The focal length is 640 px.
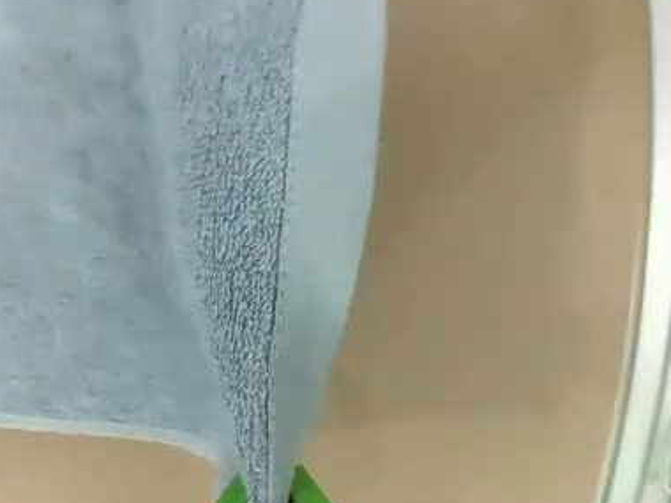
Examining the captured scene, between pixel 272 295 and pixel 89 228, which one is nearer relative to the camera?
pixel 272 295

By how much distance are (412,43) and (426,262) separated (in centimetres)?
8.6

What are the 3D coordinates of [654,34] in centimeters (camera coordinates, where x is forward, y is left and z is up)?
(37.7, -21.4, 14.9)

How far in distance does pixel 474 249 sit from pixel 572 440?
0.325 feet

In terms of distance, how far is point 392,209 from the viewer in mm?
249

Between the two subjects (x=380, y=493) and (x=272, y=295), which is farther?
(x=380, y=493)

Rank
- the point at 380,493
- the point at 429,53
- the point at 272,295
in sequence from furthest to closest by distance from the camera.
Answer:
1. the point at 380,493
2. the point at 429,53
3. the point at 272,295

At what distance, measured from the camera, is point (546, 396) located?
0.859 ft

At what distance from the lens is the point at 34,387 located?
9.96 inches

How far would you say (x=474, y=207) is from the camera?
25.0 centimetres

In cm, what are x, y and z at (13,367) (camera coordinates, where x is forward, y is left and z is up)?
(25.2, 14.0, -4.9)

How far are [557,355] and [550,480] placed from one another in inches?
2.36

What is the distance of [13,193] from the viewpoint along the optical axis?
24.1 cm

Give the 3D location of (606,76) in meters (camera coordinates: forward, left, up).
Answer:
(0.244, -0.112, 0.074)

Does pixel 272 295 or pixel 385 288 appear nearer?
pixel 272 295

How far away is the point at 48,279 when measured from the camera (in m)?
0.247

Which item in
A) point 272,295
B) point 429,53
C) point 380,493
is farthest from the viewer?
point 380,493

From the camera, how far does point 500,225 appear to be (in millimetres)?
251

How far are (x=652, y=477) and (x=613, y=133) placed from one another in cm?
30.2

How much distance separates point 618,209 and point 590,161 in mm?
24

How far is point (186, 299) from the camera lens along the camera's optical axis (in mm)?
250

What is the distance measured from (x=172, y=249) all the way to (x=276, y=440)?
135 millimetres

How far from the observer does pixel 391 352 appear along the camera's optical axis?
0.256 m
